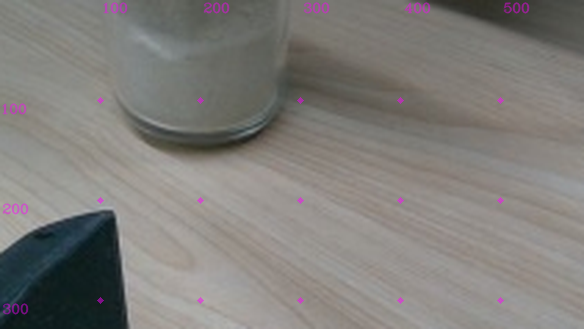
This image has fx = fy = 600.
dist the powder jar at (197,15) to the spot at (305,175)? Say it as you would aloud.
five centimetres
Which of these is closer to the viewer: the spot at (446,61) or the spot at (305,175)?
the spot at (305,175)
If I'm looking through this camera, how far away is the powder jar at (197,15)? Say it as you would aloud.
sixteen centimetres
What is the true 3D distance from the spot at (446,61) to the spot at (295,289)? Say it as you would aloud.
fourteen centimetres
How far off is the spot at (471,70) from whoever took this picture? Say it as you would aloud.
twenty-three centimetres
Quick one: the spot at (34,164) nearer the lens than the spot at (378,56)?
yes
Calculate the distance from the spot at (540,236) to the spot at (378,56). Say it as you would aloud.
ten centimetres
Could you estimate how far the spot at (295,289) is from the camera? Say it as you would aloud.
fourteen centimetres
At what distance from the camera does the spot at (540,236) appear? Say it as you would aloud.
sixteen centimetres
